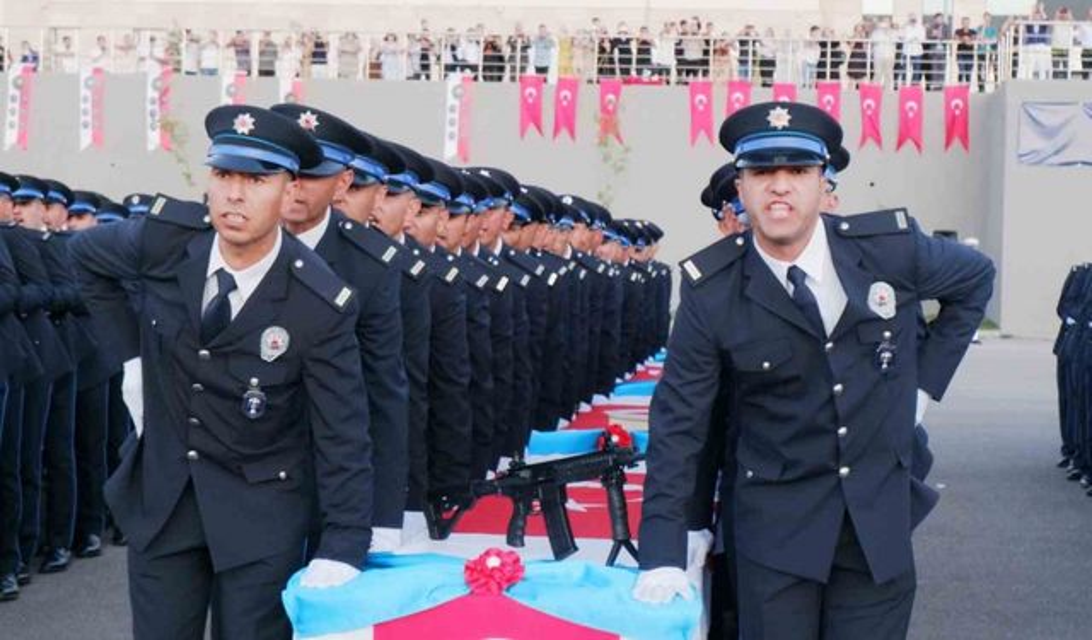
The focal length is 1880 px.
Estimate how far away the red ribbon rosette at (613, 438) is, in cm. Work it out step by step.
Edge pixels: (598, 439), (632, 438)
Actual size ≈ 11.4 cm
Apparent size = √((632 - 598)² + (439 - 438)²) = 34 px
Depth = focal length × actual size / apparent size = 1880 × 11.4 / 34 = 630.4 cm
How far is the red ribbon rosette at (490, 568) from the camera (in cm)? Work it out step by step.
Edge pixels: (463, 571), (525, 571)
Actual size ≈ 14.1 cm
Apparent size = 525 - 463 = 62 px
Depth = focal length × actual size / apparent size = 1880 × 14.1 / 62 = 427.5 cm
